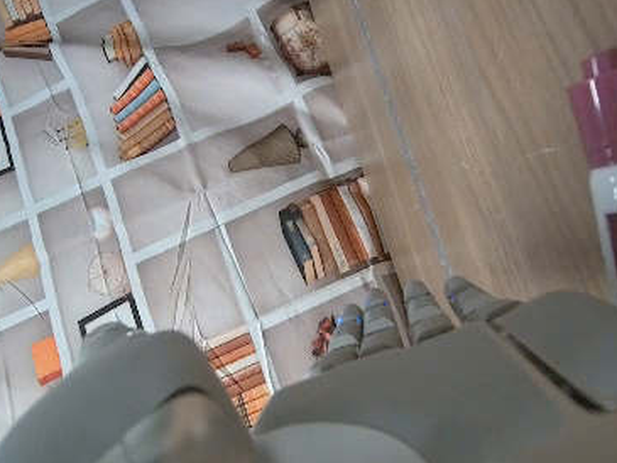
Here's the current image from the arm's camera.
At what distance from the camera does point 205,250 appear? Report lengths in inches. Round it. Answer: Approximately 24 inches
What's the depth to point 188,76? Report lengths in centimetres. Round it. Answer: Approximately 70 centimetres
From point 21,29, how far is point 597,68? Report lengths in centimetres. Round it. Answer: Approximately 100 centimetres
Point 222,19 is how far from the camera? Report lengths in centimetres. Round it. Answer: Approximately 73 centimetres
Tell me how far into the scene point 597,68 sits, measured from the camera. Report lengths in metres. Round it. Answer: Approximately 0.10 metres
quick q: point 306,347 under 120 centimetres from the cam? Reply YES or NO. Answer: YES
